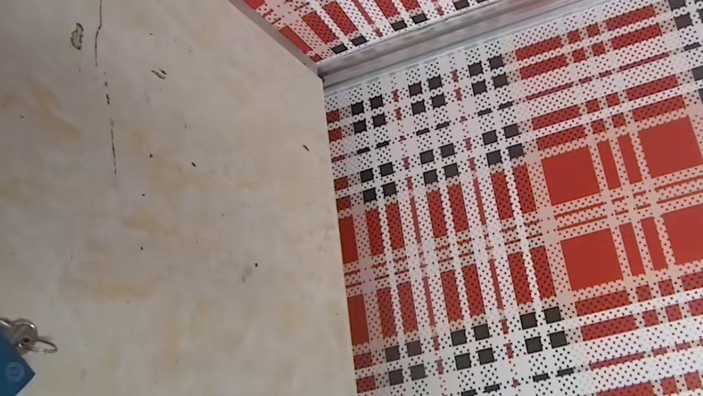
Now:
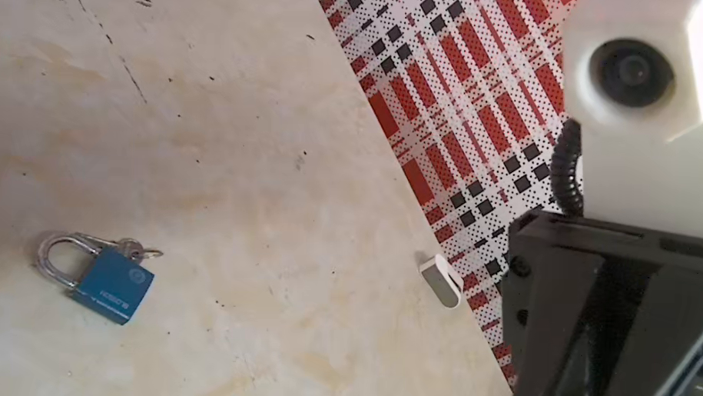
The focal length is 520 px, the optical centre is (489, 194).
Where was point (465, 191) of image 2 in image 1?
[403, 348]
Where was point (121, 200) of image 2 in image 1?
[39, 273]
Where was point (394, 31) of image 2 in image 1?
[387, 167]
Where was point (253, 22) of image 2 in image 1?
[257, 119]
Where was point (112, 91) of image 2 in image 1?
[86, 152]
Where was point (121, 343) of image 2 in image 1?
out of view
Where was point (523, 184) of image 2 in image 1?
[463, 361]
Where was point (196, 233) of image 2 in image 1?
[104, 330]
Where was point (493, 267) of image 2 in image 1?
out of view
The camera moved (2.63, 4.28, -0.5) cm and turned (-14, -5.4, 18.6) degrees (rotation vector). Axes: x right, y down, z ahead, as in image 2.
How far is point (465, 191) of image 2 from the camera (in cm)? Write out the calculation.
Match in image 1: (403, 348)
Lens distortion: small, but non-square pixels can throw off triangulation
Estimated depth ≈ 78.1 cm
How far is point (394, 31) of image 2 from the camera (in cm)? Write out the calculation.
Match in image 1: (387, 167)
Lens distortion: small, but non-square pixels can throw off triangulation
Estimated depth ≈ 79.7 cm
